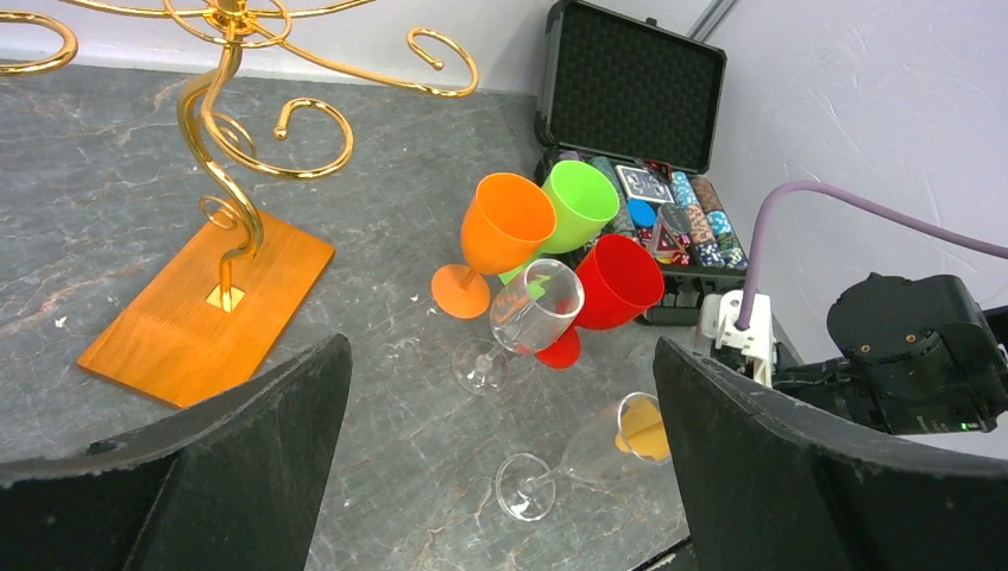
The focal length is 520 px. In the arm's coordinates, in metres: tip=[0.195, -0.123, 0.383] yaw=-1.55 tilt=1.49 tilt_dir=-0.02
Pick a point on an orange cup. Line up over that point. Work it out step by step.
Orange cup: at (509, 213)
Where the gripper would land: (336, 539)
Error right in the image ≈ 0.103 m
Error up in the image ≈ 0.292 m
Image right, in the arm's axes = (cos(yaw), sin(yaw)) = (cos(-1.55), sin(-1.55)) = (0.021, -1.000)
Image up, in the arm's axes = (-sin(yaw), cos(yaw)) = (1.000, 0.021)
Move = error right × image right + error up × image up = 0.103 × (0.021, -1.000) + 0.292 × (1.000, 0.021) = (0.294, -0.097) m
New position = tip + move = (0.195, -0.123) + (0.294, -0.097) = (0.489, -0.220) m
Length of the move = √(0.294² + (-0.097)²) = 0.310 m
Lined up to begin with (within 0.02 m)? 0.310 ≥ 0.02, so no
